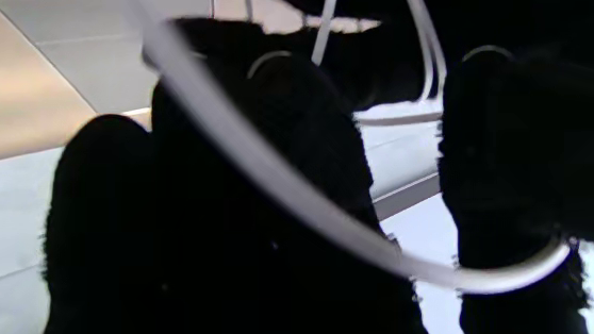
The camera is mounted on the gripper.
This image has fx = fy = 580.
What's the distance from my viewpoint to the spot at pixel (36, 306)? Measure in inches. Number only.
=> 18.9
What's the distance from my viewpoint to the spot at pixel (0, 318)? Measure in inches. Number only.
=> 18.3
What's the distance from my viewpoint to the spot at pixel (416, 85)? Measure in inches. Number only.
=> 6.2
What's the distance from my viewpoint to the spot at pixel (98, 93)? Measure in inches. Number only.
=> 21.6
